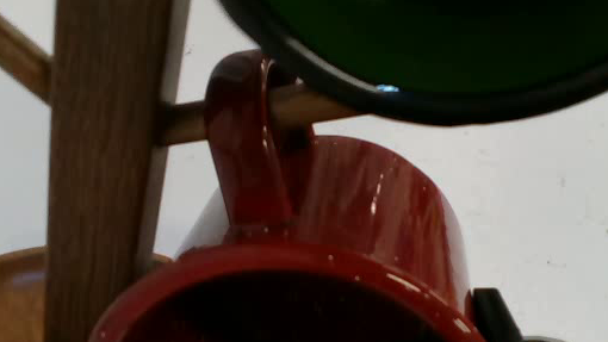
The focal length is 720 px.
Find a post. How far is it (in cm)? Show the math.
Position in the image: (105, 159)
Edges: (50, 173), (148, 178)
Span in the image = √((148 - 50)² + (178 - 173)²) = 98 px
Actual span ≈ 2.3 cm
Depth = focal length · actual span / span in the image = 720 · 2.3 / 98 = 16.9 cm
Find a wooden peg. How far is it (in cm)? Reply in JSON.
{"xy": [308, 110], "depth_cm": 14.7}
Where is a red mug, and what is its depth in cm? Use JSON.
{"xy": [349, 243], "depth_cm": 13.1}
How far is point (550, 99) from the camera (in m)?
0.110
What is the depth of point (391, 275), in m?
0.127
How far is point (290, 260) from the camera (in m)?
0.125
